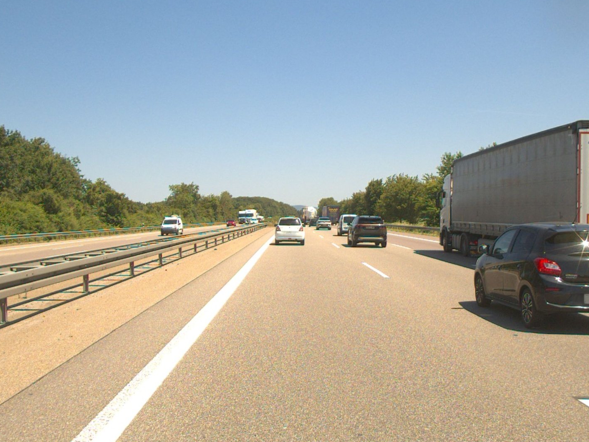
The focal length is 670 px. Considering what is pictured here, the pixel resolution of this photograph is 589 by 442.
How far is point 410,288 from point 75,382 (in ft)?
32.4

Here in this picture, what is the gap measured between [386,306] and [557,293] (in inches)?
139

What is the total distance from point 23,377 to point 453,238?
26230 mm

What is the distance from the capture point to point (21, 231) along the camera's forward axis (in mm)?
62262

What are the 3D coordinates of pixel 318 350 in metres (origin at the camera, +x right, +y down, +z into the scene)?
(0.28, 1.44, 7.87)

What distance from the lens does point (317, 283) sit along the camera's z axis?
15.8m

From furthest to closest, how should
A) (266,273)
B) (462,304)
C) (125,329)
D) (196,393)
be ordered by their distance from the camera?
1. (266,273)
2. (462,304)
3. (125,329)
4. (196,393)

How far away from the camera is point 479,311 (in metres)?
11.4

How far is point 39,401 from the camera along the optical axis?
570 cm

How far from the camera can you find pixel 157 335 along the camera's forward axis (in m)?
8.79

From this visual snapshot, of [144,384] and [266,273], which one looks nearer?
[144,384]

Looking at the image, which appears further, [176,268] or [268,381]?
[176,268]

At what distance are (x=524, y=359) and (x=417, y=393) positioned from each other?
6.79 ft

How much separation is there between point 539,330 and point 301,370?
4.18 m

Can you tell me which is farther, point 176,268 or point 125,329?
point 176,268

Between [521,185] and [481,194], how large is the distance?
15.3 ft

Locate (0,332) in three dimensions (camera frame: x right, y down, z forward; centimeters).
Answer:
(-390, 141, 902)

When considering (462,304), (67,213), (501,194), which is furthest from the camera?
(67,213)

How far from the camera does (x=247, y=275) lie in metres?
17.9

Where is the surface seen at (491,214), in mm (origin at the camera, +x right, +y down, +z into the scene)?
(7326, -250, 25006)

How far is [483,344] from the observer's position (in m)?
8.19

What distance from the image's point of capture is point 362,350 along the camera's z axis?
7958mm

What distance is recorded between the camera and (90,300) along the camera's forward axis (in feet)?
41.2
